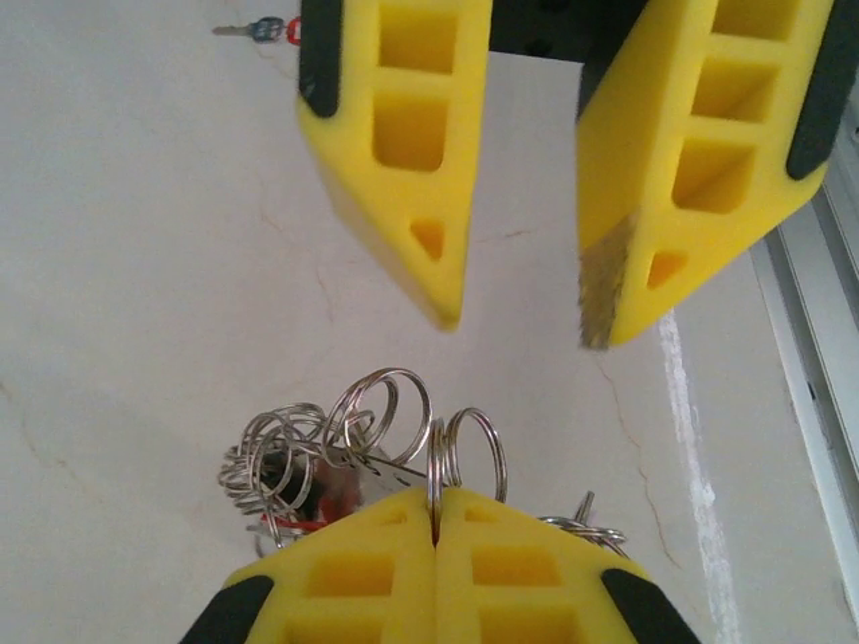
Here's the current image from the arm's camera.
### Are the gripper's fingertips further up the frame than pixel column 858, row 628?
yes

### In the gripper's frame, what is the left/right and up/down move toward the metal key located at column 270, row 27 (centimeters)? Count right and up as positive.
(-12.0, 10.0)

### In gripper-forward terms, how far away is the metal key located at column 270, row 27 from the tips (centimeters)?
36.4

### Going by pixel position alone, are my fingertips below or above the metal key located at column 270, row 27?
below

